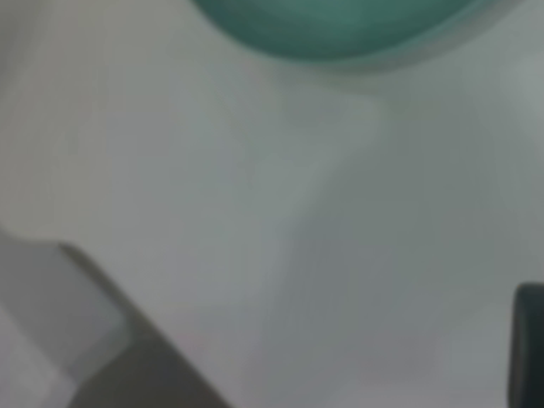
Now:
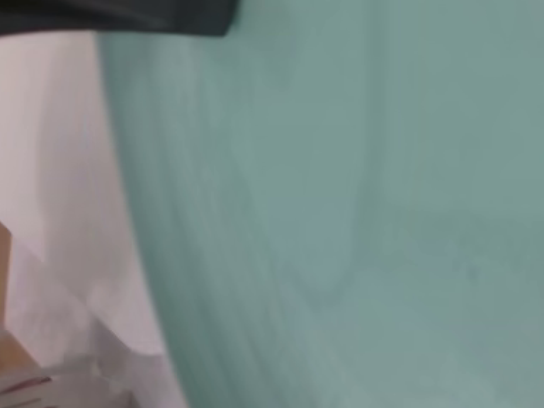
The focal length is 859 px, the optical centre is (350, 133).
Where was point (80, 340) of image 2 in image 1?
out of view
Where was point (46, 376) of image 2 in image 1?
out of view
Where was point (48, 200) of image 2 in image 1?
out of view
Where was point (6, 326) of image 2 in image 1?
out of view
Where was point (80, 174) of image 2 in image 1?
out of view
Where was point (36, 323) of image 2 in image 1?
out of view
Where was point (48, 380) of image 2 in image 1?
out of view
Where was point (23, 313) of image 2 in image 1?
out of view
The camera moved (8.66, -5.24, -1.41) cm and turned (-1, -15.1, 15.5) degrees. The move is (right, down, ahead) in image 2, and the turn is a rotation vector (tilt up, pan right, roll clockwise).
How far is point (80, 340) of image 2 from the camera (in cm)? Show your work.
Same point in image 1: out of view, so can't triangulate
Depth by eye ≈ 116.0 cm
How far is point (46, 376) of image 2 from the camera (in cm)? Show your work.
Same point in image 1: out of view, so can't triangulate
Depth by eye ≈ 115.1 cm
